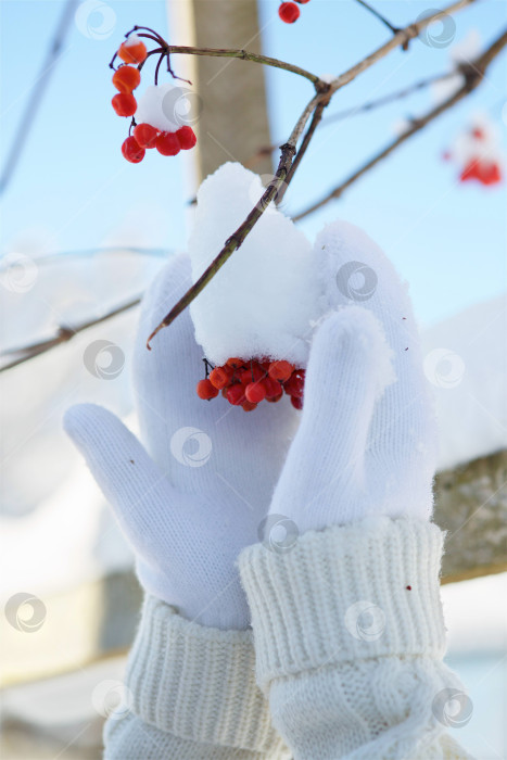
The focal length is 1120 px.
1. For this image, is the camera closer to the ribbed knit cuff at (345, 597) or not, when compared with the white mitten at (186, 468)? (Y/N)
Y
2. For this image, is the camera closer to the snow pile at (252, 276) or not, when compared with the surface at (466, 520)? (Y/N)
Y
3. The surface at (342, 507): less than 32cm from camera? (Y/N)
N
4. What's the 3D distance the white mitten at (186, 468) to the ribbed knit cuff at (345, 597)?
The distance is about 142mm.
